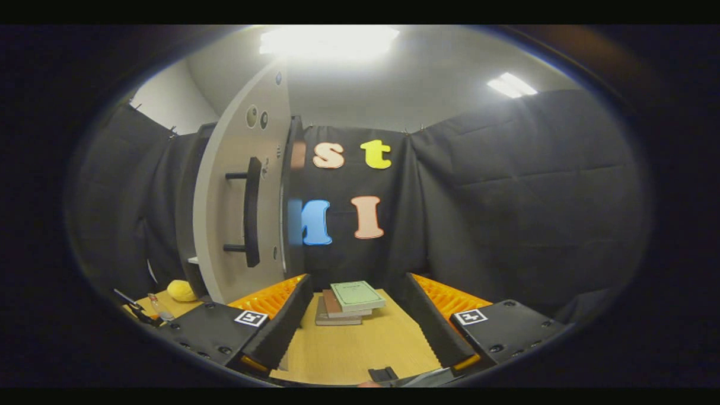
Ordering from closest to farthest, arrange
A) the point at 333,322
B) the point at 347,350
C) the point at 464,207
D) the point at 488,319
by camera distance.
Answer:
the point at 488,319
the point at 347,350
the point at 333,322
the point at 464,207

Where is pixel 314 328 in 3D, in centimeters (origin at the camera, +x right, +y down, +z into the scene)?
(-17.8, 55.9, 57.3)

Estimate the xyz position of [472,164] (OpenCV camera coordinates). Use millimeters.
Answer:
(513, -203, 746)

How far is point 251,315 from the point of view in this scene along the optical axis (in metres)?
0.07

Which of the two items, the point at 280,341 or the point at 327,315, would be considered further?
the point at 327,315

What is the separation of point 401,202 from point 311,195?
50.0 cm

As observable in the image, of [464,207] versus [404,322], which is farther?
[464,207]

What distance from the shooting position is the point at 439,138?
93.2cm

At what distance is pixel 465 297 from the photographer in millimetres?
93

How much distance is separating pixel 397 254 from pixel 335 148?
30.78 inches

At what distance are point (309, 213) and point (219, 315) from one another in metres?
0.92

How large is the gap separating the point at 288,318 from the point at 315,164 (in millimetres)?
1009

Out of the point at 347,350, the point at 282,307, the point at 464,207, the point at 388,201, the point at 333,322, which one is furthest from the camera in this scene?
the point at 388,201

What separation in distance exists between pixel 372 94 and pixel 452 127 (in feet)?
2.34

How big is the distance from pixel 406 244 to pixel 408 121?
98.8 cm

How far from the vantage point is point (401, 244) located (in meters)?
1.03

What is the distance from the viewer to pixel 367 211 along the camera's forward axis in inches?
41.00

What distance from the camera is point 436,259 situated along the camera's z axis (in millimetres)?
891

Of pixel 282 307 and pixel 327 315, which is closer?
pixel 282 307

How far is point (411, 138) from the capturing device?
115.9cm

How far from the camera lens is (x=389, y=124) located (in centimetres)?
125.5

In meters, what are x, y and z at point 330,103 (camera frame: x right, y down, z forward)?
(-0.204, -0.801, 1.171)

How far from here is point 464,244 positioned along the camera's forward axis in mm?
761
